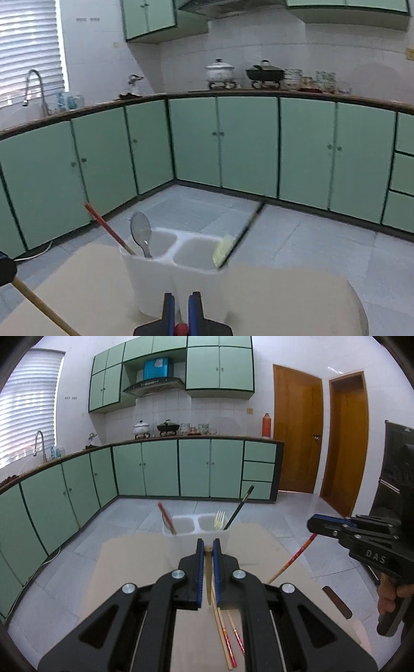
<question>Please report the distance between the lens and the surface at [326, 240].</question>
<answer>146 centimetres.</answer>
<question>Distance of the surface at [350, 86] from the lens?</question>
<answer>178 centimetres.</answer>
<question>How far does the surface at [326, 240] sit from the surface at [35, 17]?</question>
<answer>258 centimetres.</answer>
